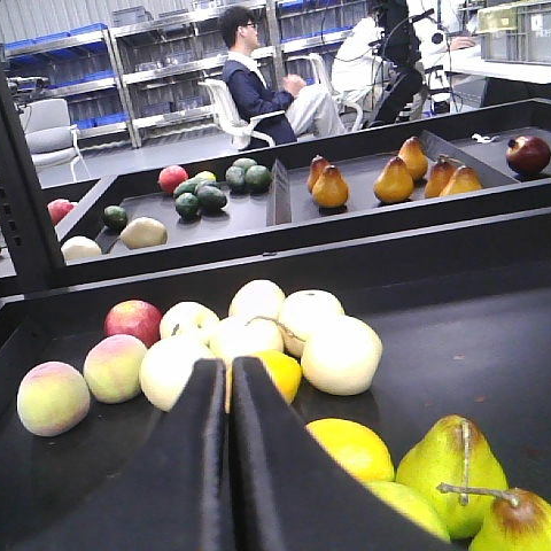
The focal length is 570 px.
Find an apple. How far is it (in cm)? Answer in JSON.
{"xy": [528, 152], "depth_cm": 109.8}
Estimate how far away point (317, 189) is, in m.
1.172
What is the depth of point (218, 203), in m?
1.301
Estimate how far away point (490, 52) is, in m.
2.468
